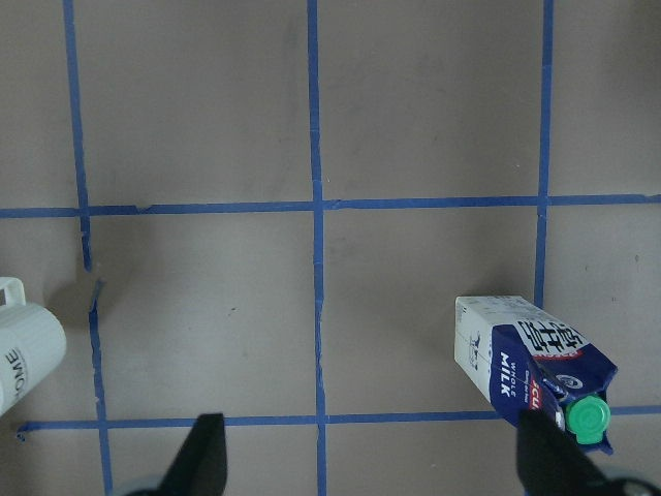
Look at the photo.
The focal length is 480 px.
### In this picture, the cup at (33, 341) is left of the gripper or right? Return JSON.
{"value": "left"}

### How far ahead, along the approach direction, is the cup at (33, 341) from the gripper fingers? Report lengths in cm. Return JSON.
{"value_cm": 26.7}

